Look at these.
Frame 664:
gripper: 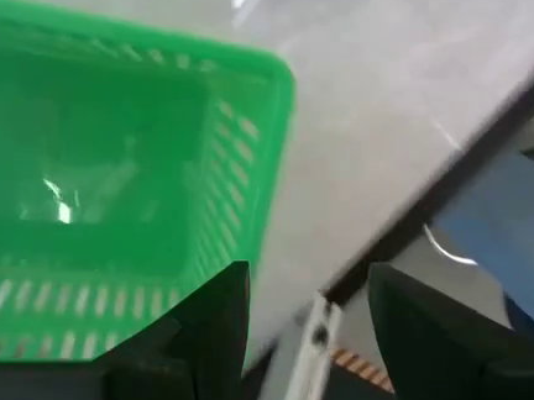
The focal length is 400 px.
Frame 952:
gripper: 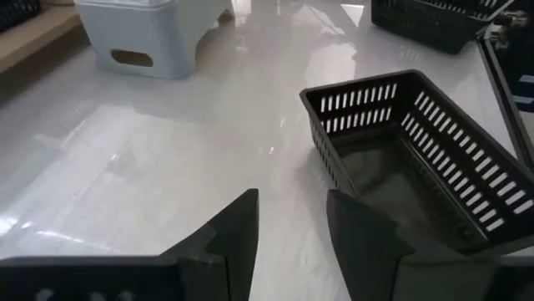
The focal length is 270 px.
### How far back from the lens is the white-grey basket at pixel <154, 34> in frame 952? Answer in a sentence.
The distance from the camera to the white-grey basket at pixel <154, 34> in frame 952 is 28 cm.

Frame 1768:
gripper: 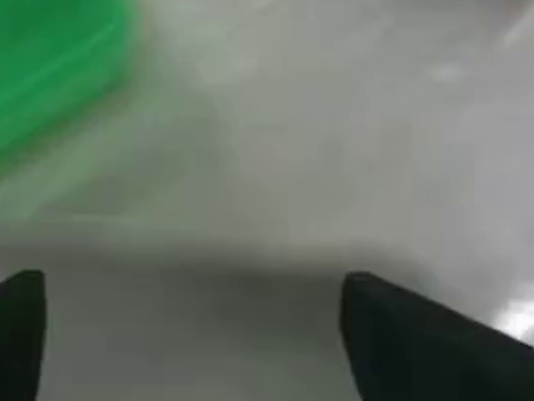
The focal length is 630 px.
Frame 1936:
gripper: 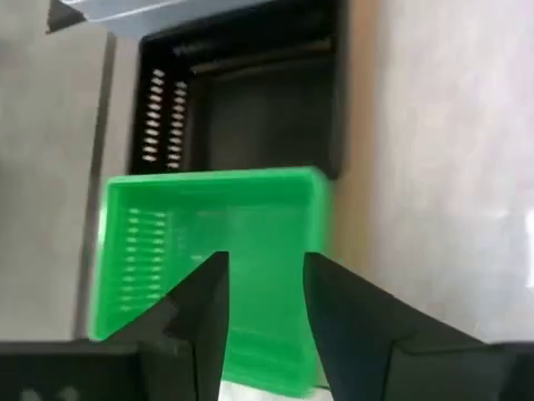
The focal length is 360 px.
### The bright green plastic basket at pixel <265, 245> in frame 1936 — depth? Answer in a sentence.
As far as I can tell, the bright green plastic basket at pixel <265, 245> in frame 1936 is 30 cm from the camera.

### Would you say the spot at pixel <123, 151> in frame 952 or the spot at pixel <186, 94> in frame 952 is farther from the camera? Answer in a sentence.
For the spot at pixel <123, 151> in frame 952 versus the spot at pixel <186, 94> in frame 952, the deeper object is the spot at pixel <186, 94> in frame 952.

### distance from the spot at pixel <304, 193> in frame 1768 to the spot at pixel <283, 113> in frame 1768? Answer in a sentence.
The segment joining the spot at pixel <304, 193> in frame 1768 and the spot at pixel <283, 113> in frame 1768 has a length of 3 cm.

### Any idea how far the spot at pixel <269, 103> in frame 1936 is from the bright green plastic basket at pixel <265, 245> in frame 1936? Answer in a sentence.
The distance separating the spot at pixel <269, 103> in frame 1936 and the bright green plastic basket at pixel <265, 245> in frame 1936 is roughly 12 cm.

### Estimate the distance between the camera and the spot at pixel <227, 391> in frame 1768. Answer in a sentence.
The z-distance from the camera to the spot at pixel <227, 391> in frame 1768 is 22 cm.

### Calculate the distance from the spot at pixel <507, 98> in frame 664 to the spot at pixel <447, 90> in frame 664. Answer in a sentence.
The distance of the spot at pixel <507, 98> in frame 664 from the spot at pixel <447, 90> in frame 664 is about 3 cm.

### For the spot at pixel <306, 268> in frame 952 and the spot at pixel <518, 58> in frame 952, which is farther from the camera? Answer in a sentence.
Between the spot at pixel <306, 268> in frame 952 and the spot at pixel <518, 58> in frame 952, the greater distance from the camera belongs to the spot at pixel <518, 58> in frame 952.

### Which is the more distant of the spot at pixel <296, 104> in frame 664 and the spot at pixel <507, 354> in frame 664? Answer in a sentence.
Of the spot at pixel <296, 104> in frame 664 and the spot at pixel <507, 354> in frame 664, the one farther from the camera is the spot at pixel <296, 104> in frame 664.

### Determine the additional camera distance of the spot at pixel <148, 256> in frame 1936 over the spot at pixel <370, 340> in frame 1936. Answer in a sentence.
Measured from the camera, the spot at pixel <148, 256> in frame 1936 sits behind the spot at pixel <370, 340> in frame 1936 by 24 cm.

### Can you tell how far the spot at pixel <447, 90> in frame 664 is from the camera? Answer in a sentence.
Relative to the camera, the spot at pixel <447, 90> in frame 664 sits at a depth of 16 cm.

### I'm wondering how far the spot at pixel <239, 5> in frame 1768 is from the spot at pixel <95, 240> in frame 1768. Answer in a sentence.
Measured in 3D, the distance from the spot at pixel <95, 240> in frame 1768 to the spot at pixel <239, 5> in frame 1768 is 10 cm.

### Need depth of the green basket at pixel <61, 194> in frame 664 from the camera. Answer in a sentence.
The green basket at pixel <61, 194> in frame 664 has a depth from the camera of 15 cm.

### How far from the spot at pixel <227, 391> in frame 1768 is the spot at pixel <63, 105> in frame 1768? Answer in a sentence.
The distance separating the spot at pixel <63, 105> in frame 1768 and the spot at pixel <227, 391> in frame 1768 is roughly 12 cm.

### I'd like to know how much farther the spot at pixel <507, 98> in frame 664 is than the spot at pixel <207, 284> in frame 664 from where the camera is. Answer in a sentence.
Seen from the camera, the spot at pixel <507, 98> in frame 664 lies further off than the spot at pixel <207, 284> in frame 664 by about 7 cm.

